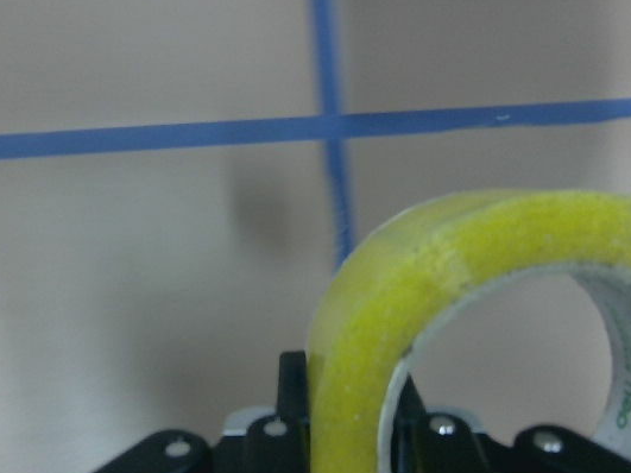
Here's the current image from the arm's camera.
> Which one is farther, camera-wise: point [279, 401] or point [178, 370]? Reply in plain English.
For point [279, 401] versus point [178, 370], the deeper object is point [178, 370].
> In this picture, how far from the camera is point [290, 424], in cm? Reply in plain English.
Measured from the camera, point [290, 424] is 11.2 centimeters away.
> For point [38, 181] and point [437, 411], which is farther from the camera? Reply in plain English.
Of the two, point [38, 181] and point [437, 411], the farther is point [38, 181].
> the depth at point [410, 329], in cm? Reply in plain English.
The distance between the lens and point [410, 329] is 11.6 centimeters.
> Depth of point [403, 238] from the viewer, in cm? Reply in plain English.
The camera sees point [403, 238] at a depth of 13.1 centimeters.
